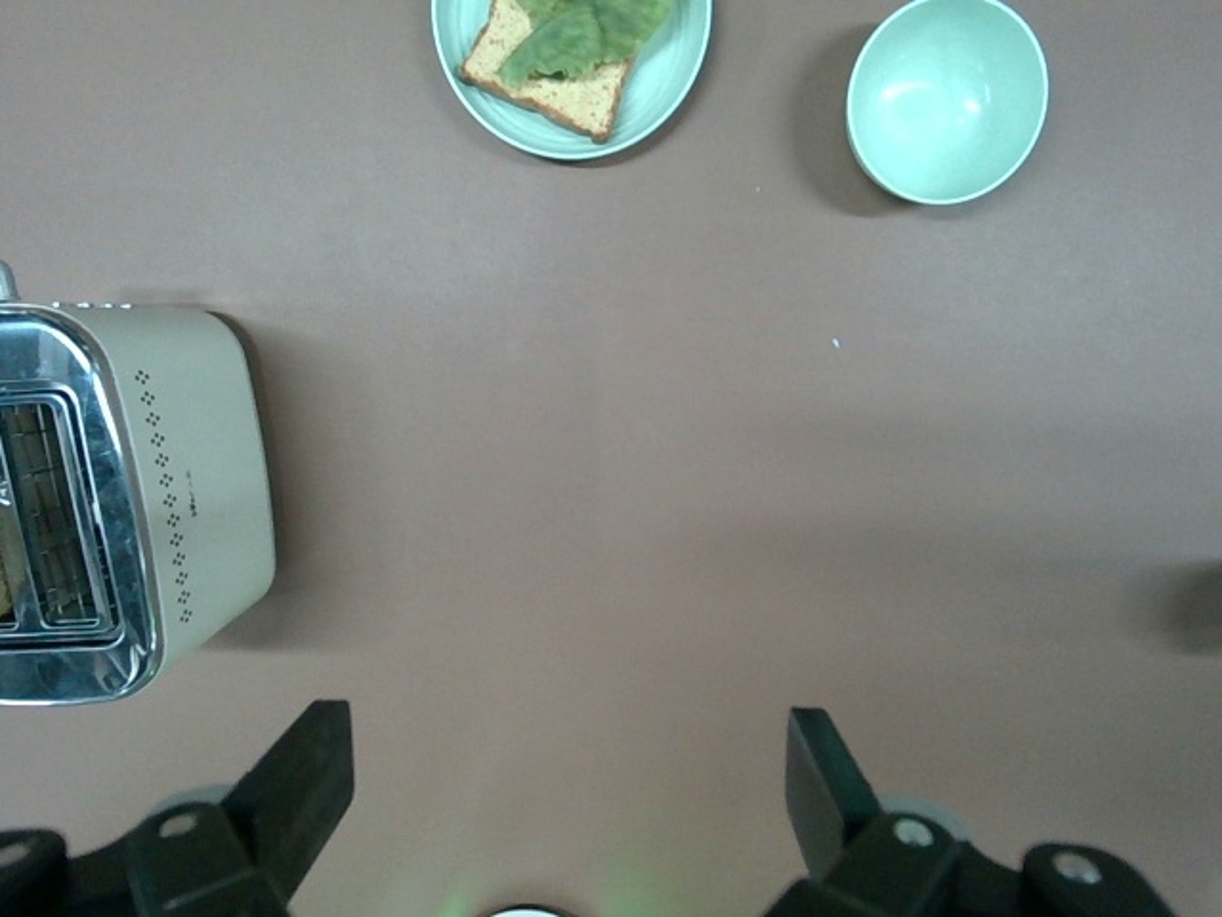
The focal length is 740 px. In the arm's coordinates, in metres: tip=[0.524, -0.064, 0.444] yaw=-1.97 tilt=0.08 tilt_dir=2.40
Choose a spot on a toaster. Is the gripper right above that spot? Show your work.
Toaster: at (138, 545)
Going straight down, the gripper lands at: (618, 455)
Error right in the image: about -0.289 m
Error up in the image: about -0.025 m
Image right, in the arm's axes = (cos(yaw), sin(yaw)) = (cos(-1.97), sin(-1.97)) = (-0.389, -0.921)
Image up, in the arm's axes = (-sin(yaw), cos(yaw)) = (0.921, -0.389)
Move = error right * image right + error up * image up = -0.289 * (-0.389, -0.921) + (-0.025) * (0.921, -0.389) = (0.089, 0.276) m
New position = tip + move = (0.524, -0.064) + (0.089, 0.276) = (0.613, 0.212) m
Length of the move = sqrt(0.089^2 + 0.276^2) = 0.290 m
Lined up (within 0.02 m)? 0.290 >= 0.02, so no
